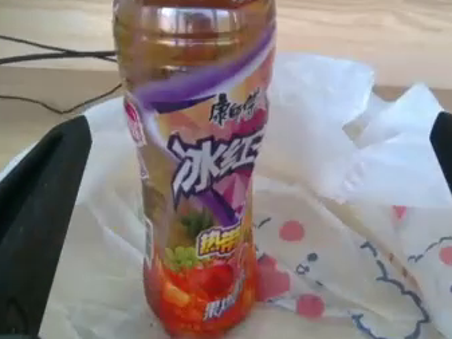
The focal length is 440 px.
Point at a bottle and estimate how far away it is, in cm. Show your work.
Pixel: (196, 146)
Opposite edges: (128, 121), (266, 121)
Size in the image = 266 - 128 = 138 px
Physical size ≈ 5.5 cm
Distance = focal length × physical size / size in the image = 440 × 5.5 / 138 = 17.5 cm
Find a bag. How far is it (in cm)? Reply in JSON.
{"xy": [394, 267], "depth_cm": 27.1}
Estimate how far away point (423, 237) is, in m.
0.263
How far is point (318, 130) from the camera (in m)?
0.225
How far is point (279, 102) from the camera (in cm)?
22.9
